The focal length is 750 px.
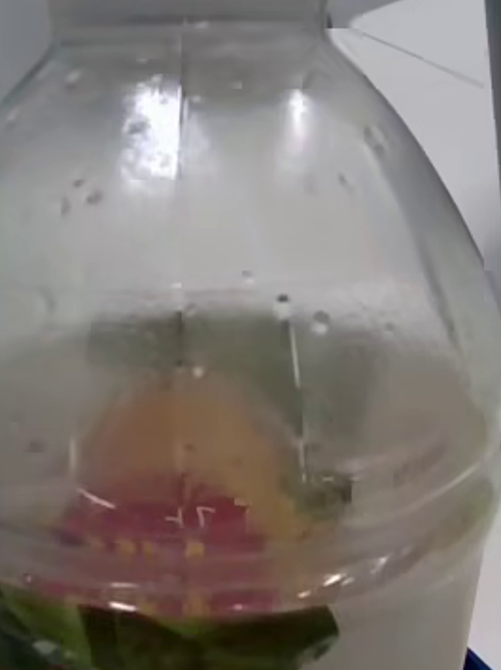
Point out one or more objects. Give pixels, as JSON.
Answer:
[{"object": "plastic bottle", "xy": [193, 411]}]

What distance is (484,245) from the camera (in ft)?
1.658

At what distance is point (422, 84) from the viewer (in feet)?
2.394

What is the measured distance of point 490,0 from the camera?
346 mm

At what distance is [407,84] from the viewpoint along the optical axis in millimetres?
738
